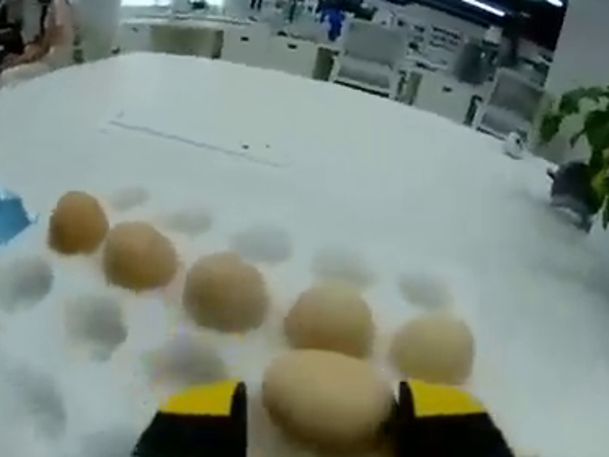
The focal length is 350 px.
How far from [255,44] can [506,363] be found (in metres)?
2.631

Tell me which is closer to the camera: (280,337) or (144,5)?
(280,337)

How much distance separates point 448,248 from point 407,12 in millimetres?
6500

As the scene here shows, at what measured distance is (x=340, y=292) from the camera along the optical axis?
15.7 cm

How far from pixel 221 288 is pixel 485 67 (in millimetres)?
3258

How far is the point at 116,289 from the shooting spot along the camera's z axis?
0.152m

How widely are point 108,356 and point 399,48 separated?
242.9cm

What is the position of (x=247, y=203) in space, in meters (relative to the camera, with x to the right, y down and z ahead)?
(-0.050, -0.022, 0.297)

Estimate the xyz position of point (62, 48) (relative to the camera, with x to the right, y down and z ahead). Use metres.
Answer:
(-1.532, -1.114, 1.530)

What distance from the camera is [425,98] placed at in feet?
7.283

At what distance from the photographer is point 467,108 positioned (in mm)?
2176

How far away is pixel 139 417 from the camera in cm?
10.7

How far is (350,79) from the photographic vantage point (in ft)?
7.348

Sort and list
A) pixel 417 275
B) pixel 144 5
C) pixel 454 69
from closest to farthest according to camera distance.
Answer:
pixel 417 275 < pixel 454 69 < pixel 144 5

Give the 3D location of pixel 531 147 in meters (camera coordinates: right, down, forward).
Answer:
(1.692, -0.607, 2.114)

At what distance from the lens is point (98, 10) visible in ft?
9.646

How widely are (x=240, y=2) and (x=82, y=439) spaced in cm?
716.9

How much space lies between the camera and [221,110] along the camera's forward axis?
513 mm

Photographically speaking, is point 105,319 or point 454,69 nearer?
point 105,319

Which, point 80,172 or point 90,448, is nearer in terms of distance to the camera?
point 90,448

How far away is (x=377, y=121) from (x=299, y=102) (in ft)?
0.524

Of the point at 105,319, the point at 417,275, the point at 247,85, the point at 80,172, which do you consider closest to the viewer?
the point at 105,319

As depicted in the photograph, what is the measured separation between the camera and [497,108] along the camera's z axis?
2107 mm
